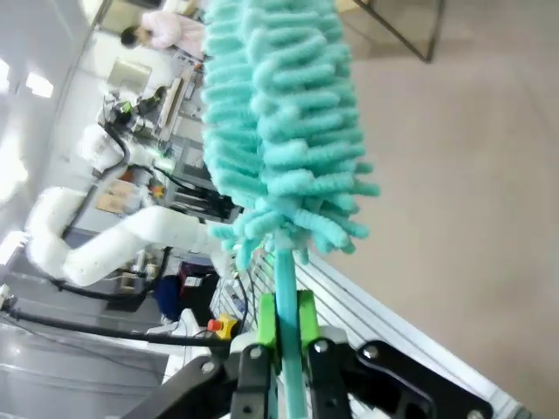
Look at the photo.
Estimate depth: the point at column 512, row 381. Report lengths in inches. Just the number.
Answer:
9.9
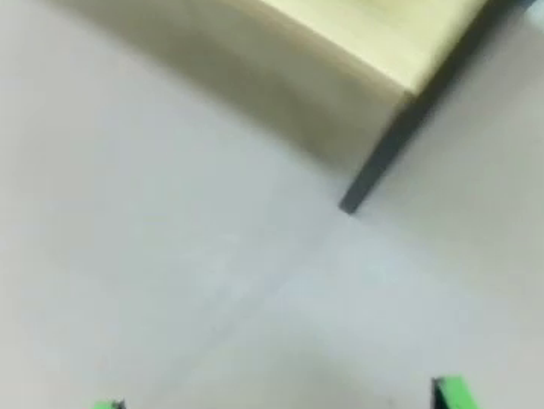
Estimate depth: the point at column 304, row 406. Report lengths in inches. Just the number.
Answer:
12.6
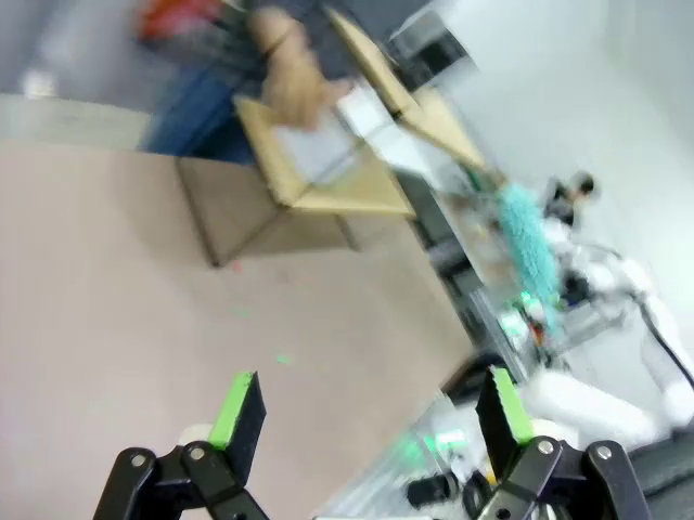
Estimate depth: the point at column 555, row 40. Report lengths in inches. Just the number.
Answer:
98.0
